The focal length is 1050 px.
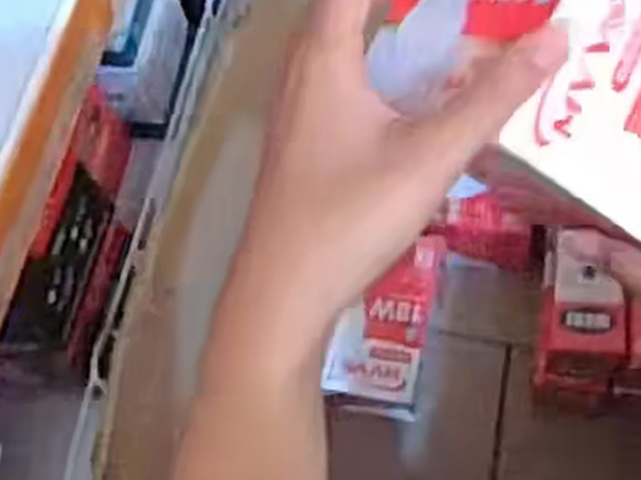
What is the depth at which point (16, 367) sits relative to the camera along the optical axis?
2.029 ft

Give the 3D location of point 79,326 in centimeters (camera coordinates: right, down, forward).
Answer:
(-12.6, 4.5, 58.6)

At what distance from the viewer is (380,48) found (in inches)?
14.62

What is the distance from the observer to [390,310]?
2.996ft

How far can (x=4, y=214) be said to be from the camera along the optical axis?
17.79 inches

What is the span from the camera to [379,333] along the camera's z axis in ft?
2.990

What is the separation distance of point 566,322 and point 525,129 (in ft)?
1.861

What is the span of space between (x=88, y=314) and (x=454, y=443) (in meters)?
0.496

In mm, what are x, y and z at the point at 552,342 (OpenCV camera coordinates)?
(192, 85, 866)

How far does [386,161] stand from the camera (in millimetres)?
305

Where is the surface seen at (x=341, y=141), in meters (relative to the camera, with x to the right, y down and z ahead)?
(0.006, -0.029, 0.304)

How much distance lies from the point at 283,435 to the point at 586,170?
125mm

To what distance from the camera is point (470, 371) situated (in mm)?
994

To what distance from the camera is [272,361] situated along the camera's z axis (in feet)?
1.012

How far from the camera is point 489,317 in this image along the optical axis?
38.77 inches

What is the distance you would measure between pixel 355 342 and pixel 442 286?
131mm
